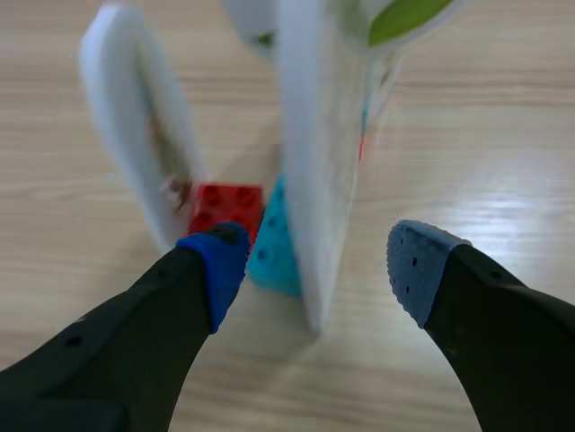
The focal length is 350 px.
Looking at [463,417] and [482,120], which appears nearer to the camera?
[463,417]

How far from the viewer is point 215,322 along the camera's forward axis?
0.393 ft

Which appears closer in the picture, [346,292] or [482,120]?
[346,292]

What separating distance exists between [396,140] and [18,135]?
264 millimetres

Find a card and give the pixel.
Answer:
[314,162]

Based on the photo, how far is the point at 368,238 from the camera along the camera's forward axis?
0.183 meters

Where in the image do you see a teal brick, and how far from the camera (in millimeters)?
(274, 256), 156 millimeters

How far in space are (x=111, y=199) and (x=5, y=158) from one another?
9.7 cm

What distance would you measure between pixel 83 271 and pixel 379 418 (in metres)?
0.166

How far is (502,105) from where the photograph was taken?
220mm

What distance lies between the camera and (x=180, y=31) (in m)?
0.297

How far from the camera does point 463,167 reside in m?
0.199

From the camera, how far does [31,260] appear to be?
0.649 feet

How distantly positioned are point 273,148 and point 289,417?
0.486ft

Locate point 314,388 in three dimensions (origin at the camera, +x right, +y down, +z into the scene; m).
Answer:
(0.010, 0.071, 0.151)

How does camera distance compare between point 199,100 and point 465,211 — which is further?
point 199,100

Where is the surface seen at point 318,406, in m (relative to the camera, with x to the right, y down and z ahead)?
(0.012, 0.077, 0.147)

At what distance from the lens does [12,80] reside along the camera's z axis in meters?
0.287

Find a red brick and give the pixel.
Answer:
(225, 204)

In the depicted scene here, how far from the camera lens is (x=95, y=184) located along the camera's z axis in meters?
0.221
